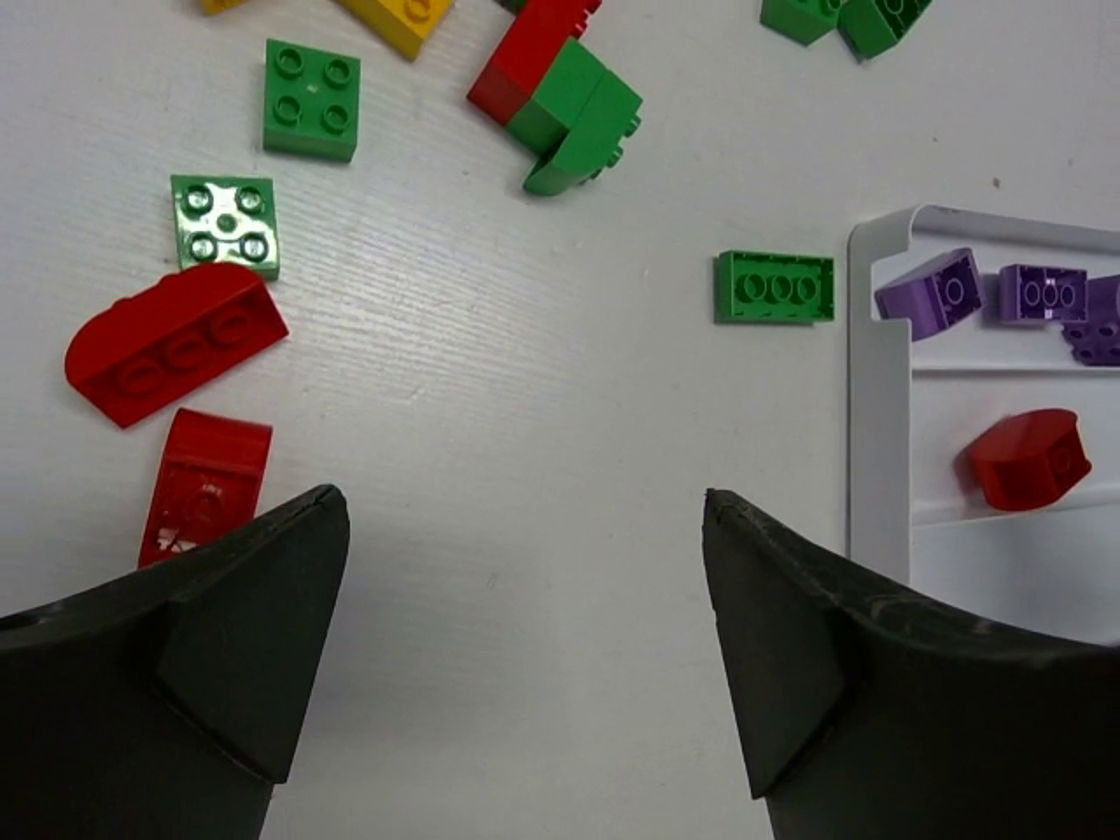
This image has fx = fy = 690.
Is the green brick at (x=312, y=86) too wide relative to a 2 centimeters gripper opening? yes
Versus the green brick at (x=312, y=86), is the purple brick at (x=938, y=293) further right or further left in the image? right
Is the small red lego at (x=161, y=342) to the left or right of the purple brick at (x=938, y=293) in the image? left
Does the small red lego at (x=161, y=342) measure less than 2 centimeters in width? no
